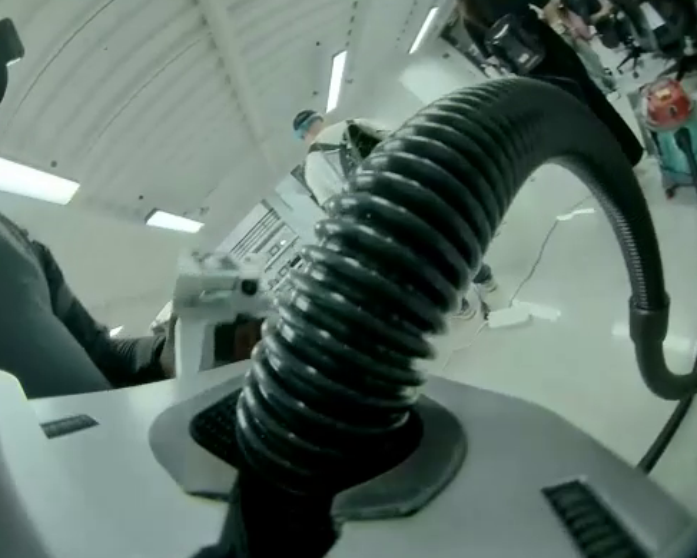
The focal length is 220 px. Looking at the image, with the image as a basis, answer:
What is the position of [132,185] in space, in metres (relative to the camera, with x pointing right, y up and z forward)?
(-2.375, 0.999, 1.536)

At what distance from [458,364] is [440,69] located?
6318 millimetres

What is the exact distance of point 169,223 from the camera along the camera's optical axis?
84.49 inches

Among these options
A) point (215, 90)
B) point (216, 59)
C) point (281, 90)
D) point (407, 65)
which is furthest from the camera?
point (407, 65)

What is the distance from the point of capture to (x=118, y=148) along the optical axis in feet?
3.572

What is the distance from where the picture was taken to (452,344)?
4.435 ft

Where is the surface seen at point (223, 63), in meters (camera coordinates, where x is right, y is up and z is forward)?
(-1.154, 2.137, 1.293)

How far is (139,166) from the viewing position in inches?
57.40

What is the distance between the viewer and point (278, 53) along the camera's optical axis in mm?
1693

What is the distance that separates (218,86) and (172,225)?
1854mm

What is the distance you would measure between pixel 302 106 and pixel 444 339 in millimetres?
3990

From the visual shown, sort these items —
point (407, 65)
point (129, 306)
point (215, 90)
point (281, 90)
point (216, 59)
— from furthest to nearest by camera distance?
1. point (407, 65)
2. point (129, 306)
3. point (281, 90)
4. point (215, 90)
5. point (216, 59)

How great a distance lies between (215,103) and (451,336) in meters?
3.193

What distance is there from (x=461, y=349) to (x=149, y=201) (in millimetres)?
3546

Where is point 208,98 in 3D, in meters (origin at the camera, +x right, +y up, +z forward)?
(-1.445, 1.941, 1.530)

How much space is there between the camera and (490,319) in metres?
1.228

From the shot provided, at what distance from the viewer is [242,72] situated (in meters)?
1.403

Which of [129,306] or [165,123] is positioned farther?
[129,306]

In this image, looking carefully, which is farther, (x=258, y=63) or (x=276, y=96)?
(x=276, y=96)

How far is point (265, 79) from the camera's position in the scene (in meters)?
1.917

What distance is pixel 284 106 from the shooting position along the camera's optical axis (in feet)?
8.726

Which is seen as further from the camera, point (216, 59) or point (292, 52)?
point (292, 52)

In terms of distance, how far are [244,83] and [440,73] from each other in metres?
4.993
